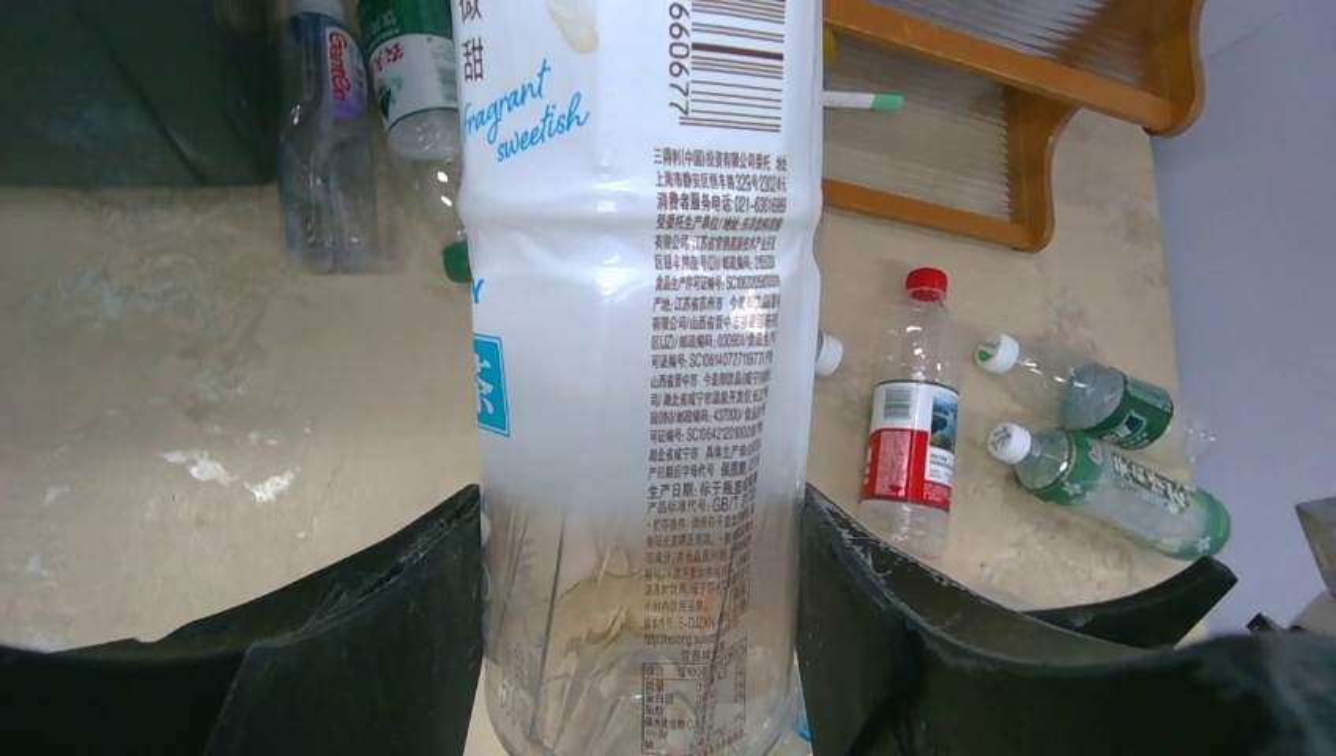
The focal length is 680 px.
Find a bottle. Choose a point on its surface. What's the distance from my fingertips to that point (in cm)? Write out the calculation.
Where the fingertips would meet: pixel (643, 495), depth ≈ 14.8 cm
Bottle: pixel (638, 363), depth ≈ 9.6 cm
Ahead = object depth − fingertip depth = 9.6 − 14.8 = -5.2 cm
Right of the fingertips ≈ 0.2 cm
Down from the fingertips ≈ -2.7 cm
Total distance = √(ahead² + right² + down²) = √((-5.2)² + 0.2² + (-2.7)²) = 5.9 cm
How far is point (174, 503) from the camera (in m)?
0.396
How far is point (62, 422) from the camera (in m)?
0.386
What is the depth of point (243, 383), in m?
0.418
